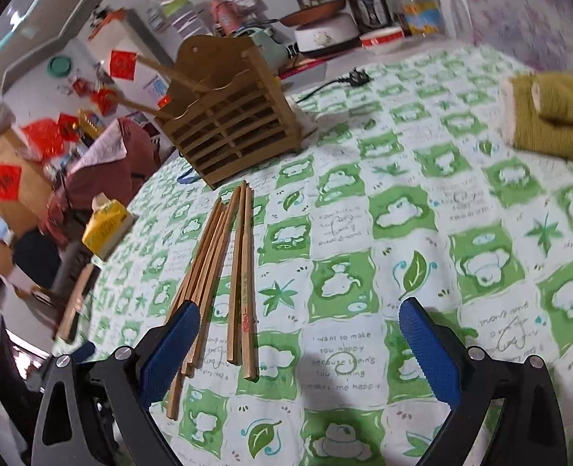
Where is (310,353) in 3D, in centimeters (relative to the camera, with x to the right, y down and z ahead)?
(1.2, 6.7, 12.5)

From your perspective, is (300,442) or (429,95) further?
(429,95)

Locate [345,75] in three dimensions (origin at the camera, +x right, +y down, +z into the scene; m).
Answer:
(0.116, -0.319, 0.416)

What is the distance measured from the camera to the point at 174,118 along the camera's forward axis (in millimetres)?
261

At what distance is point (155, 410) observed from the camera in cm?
13.8

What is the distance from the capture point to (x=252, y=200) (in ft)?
0.854

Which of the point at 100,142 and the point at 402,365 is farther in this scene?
the point at 100,142

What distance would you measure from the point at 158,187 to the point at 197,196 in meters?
0.224

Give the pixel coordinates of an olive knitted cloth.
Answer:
(560, 115)

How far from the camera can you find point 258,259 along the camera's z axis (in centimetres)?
19.6

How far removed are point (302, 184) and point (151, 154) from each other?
2.135 meters

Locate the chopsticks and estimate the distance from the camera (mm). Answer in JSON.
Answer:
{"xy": [235, 279], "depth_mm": 188}

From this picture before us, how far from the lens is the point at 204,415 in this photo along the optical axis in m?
0.124

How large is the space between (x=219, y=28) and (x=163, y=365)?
2.314 m

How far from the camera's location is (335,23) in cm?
56.1

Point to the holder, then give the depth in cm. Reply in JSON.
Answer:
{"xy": [231, 123], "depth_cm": 26.3}

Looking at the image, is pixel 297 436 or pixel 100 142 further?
pixel 100 142

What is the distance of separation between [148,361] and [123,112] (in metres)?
3.332

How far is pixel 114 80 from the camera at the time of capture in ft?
5.732

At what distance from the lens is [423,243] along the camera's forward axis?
13.2 centimetres
